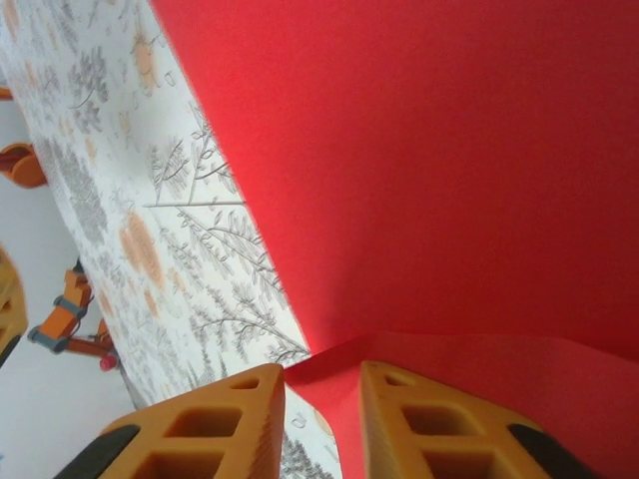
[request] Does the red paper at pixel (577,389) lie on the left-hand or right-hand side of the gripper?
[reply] Right.
